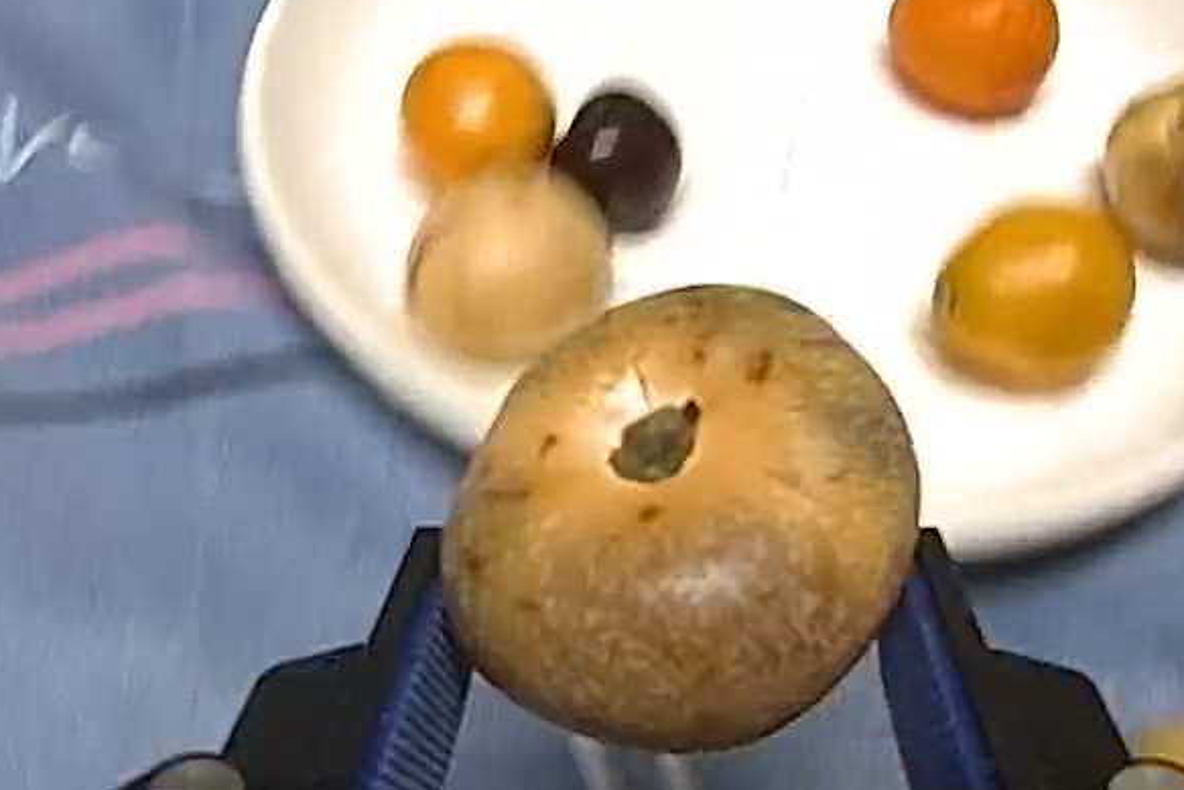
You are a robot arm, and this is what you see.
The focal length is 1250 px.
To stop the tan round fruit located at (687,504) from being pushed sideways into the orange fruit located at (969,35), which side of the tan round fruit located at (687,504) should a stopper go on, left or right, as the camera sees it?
right
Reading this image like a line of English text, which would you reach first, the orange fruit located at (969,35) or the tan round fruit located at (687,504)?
the tan round fruit
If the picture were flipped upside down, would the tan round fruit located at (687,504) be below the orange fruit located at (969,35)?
no
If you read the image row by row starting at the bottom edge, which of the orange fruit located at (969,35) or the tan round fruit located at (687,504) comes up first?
the tan round fruit
